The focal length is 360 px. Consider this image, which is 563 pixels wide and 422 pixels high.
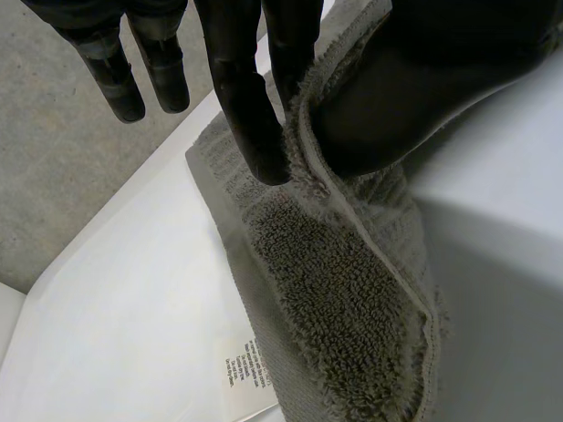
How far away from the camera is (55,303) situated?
42.9cm

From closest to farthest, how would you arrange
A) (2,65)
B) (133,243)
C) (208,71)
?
(133,243) → (2,65) → (208,71)

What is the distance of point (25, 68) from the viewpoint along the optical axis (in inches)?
20.87

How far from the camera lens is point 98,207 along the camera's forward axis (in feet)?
2.057

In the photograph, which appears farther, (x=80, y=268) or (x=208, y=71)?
(x=208, y=71)

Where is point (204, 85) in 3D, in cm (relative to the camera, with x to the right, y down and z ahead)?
(-13.9, -22.9, 65.1)

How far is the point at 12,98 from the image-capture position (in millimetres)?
533

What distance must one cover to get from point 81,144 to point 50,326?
0.318m

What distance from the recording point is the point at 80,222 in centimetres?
62.1

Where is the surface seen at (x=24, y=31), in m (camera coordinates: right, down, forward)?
(-0.374, -0.262, 0.519)

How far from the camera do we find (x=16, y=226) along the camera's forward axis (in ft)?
1.908

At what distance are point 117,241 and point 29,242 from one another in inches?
11.83

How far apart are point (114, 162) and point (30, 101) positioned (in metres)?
0.147

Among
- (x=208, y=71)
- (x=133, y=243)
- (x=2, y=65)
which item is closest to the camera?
(x=133, y=243)

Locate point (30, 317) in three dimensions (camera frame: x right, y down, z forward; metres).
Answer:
(-0.335, 0.143, 0.472)

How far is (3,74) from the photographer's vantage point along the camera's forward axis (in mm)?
521

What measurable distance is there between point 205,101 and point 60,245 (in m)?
0.356

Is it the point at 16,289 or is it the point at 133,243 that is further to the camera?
the point at 16,289

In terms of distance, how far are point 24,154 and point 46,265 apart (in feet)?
0.632

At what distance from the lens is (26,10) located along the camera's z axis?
515mm

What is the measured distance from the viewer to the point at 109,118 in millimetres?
596

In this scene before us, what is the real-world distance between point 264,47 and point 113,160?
1.061 ft
